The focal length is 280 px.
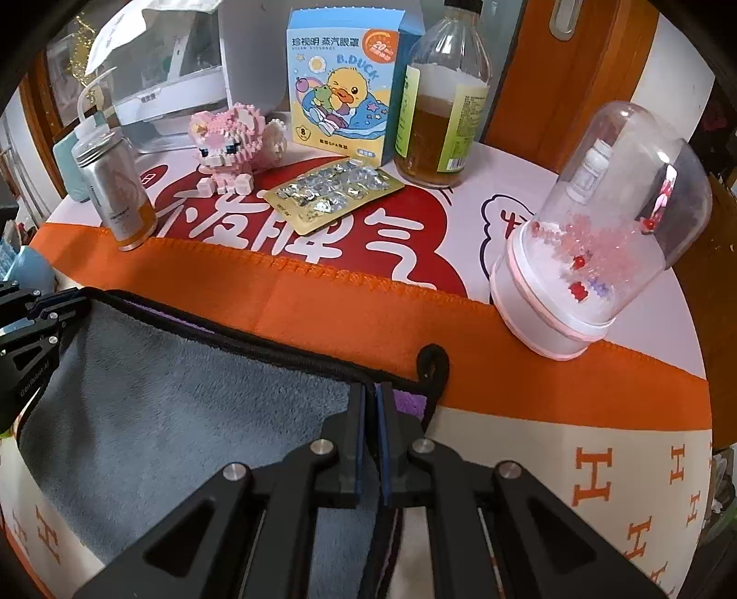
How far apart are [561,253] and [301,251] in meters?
0.178

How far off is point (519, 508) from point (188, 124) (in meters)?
0.456

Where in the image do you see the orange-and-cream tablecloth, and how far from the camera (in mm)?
(506, 387), 162 mm

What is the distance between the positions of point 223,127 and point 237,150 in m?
0.027

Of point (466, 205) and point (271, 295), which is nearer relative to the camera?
point (271, 295)

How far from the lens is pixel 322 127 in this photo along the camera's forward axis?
252 millimetres

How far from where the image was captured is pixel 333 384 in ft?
0.474

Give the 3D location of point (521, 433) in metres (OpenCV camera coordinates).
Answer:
(0.095, 0.073, 0.148)

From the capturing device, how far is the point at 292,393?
0.141m

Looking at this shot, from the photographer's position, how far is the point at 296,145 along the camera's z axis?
0.918 ft

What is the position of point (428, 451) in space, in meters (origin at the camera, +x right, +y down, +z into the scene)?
(0.016, 0.037, 0.069)

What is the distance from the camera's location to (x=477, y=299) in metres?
0.195

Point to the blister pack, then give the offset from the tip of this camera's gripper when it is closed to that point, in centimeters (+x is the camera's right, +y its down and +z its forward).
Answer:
(334, 191), offset (-3.2, -14.6, 10.0)

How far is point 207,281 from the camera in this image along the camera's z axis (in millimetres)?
181

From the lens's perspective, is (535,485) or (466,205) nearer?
(535,485)

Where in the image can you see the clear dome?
(613, 221)

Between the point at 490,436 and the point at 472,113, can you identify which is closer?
the point at 490,436

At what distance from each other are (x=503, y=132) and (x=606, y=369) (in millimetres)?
368

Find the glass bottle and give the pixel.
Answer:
(442, 106)

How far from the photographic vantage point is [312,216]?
0.214 metres

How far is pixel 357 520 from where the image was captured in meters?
0.110
